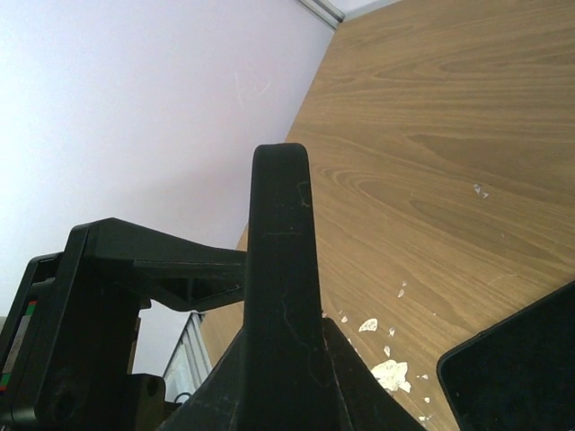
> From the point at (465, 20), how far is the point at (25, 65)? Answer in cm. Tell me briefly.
Roughly 66.0 centimeters.
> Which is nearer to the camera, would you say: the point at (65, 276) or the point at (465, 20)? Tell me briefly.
The point at (65, 276), I think.
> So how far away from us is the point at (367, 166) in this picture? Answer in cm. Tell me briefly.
47.2 centimeters or so.
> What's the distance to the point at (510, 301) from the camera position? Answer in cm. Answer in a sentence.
It's 26.9 centimeters away.
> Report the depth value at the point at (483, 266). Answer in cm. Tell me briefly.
About 29.5 centimeters.
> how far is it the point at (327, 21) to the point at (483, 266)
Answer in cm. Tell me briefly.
Estimated: 63.9 centimeters.
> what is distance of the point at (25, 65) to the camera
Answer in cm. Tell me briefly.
About 57.0 centimeters from the camera.
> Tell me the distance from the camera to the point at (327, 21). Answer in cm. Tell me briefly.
Approximately 73.7 centimeters.
